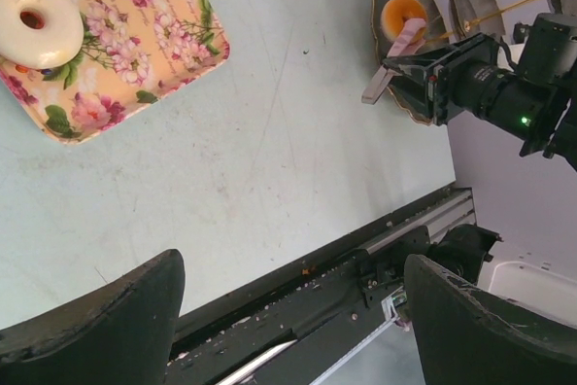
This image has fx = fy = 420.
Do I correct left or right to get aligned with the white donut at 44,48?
Pretty sure it's left.

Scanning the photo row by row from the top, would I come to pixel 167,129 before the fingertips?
Yes.

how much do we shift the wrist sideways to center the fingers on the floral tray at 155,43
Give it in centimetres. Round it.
It's 13 cm left.

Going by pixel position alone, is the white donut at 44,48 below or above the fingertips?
The white donut at 44,48 appears above the fingertips in the frame.

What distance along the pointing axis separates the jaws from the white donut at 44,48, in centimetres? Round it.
About 20 cm.

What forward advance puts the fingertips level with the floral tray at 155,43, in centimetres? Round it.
Roughly 30 cm.

